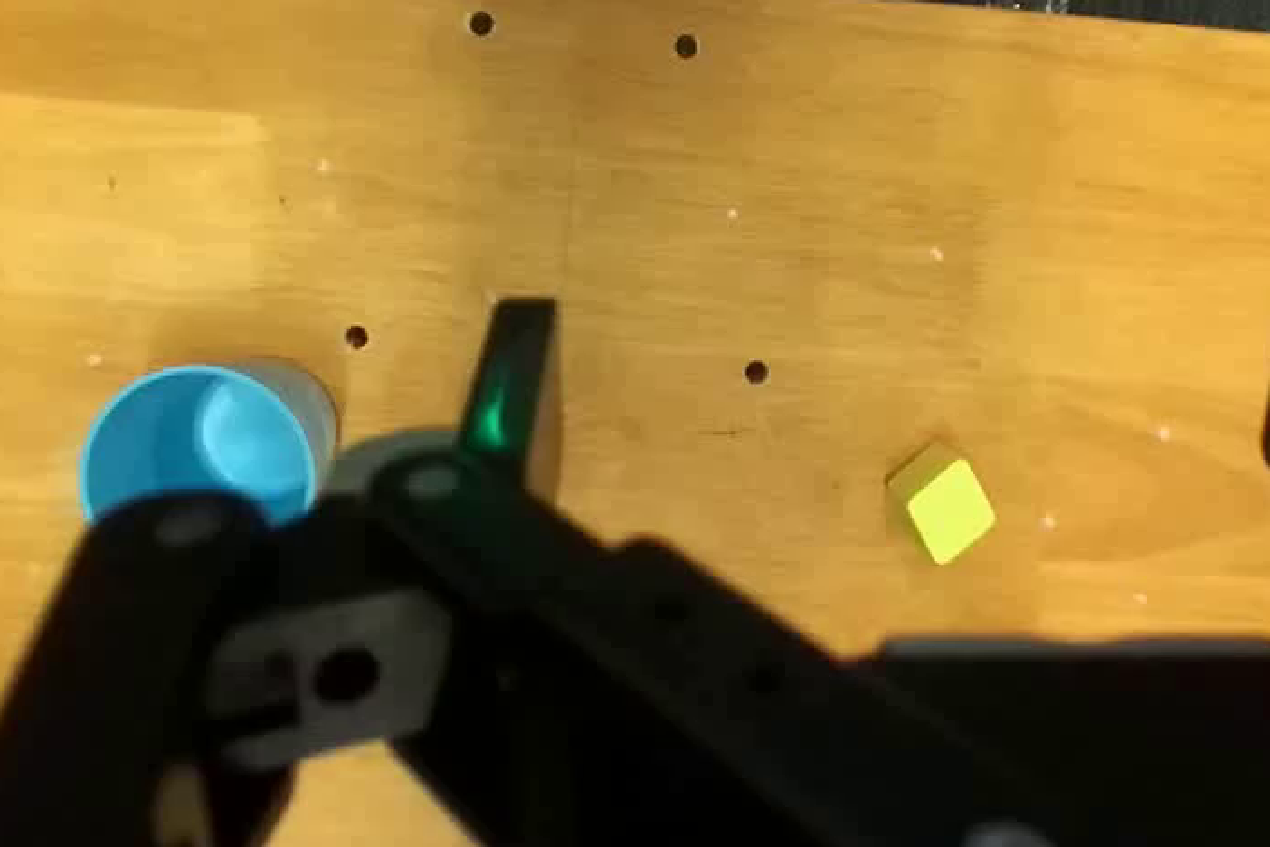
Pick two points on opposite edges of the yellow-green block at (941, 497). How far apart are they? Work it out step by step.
True span ≈ 3.9 cm
Opposite edges: (916, 458), (972, 544)
Apparent span = √((972 - 916)² + (544 - 458)²) = 103 px
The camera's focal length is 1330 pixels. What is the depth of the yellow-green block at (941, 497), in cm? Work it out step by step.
Distance from the camera = focal length · true span / apparent span = 1330 · 3.9 / 103 = 50.4 cm
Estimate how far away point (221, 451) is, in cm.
52.5
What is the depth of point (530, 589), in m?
0.09
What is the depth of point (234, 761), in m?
0.10
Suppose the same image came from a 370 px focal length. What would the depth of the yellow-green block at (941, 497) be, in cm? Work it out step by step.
Distance from the camera = focal length · true span / apparent span = 370 · 3.9 / 103 = 14.0 cm
